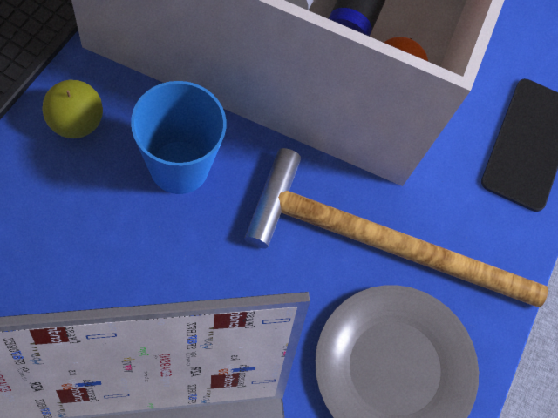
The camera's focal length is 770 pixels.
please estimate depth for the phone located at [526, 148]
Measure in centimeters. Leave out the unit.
89.3
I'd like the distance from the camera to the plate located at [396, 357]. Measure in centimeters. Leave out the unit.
79.3
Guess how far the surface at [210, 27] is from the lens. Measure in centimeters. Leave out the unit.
73.7
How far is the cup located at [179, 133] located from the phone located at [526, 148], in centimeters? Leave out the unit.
40.2
